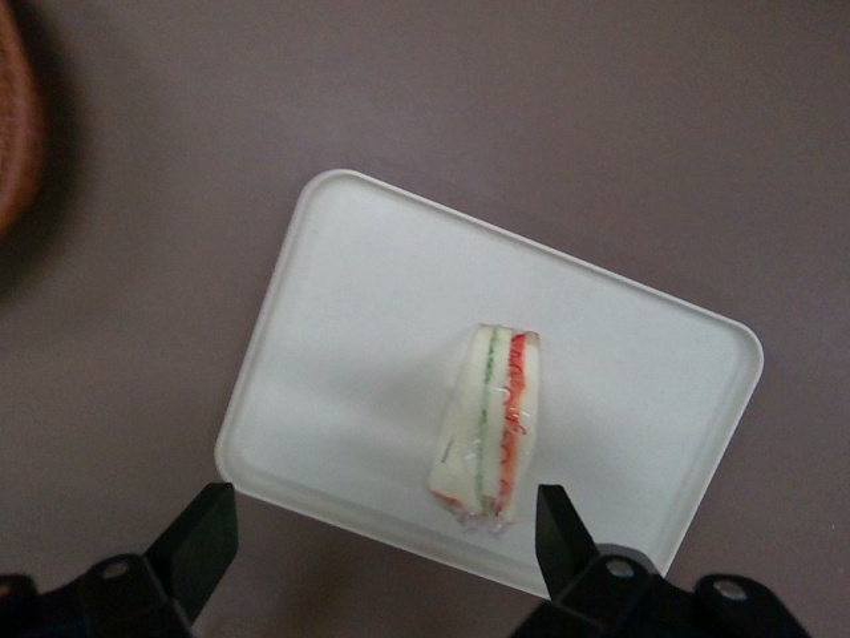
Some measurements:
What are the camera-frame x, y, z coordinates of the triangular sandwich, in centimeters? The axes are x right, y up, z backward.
(4.2, -7.2, -37.2)
